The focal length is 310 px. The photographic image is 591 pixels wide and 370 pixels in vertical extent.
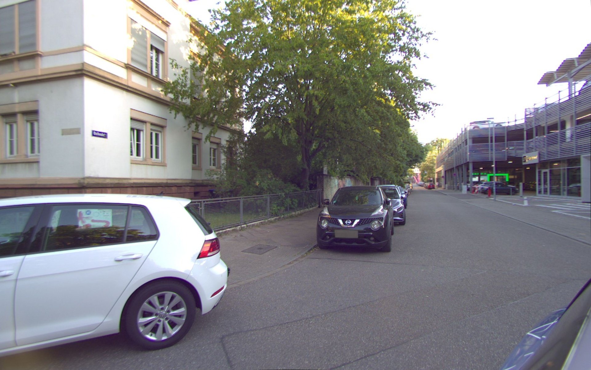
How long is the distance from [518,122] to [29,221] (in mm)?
46514

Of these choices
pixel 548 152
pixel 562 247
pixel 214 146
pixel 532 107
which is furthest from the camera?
pixel 532 107

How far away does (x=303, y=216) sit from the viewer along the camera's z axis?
14058 mm

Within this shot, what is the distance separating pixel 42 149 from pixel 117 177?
7.96 feet

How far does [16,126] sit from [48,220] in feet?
38.1

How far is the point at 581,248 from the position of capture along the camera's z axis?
728cm

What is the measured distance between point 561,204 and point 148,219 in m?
24.5

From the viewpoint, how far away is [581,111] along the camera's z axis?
24.7m

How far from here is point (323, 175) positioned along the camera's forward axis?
769 inches

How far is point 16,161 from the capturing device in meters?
10.7

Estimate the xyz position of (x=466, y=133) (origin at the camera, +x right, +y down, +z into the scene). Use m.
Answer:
(25.53, -6.75, 44.64)

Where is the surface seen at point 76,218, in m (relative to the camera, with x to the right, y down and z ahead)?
(-2.45, 0.41, 3.49)

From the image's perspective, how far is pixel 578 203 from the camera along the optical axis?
18816 mm

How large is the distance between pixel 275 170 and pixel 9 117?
10779mm

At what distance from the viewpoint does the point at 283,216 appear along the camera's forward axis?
1306 centimetres

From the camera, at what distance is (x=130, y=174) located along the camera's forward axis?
11665 millimetres

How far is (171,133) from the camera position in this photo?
13.9 metres

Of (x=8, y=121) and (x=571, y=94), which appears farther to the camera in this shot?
(x=571, y=94)

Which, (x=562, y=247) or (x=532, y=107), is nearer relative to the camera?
(x=562, y=247)

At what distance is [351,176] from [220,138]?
13.8 meters

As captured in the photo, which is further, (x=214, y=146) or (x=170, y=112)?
(x=214, y=146)

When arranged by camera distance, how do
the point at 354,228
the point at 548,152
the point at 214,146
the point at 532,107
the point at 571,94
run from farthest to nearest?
the point at 532,107 → the point at 548,152 → the point at 571,94 → the point at 214,146 → the point at 354,228

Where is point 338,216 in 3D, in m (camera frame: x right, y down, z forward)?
(1.08, 0.78, 7.02)
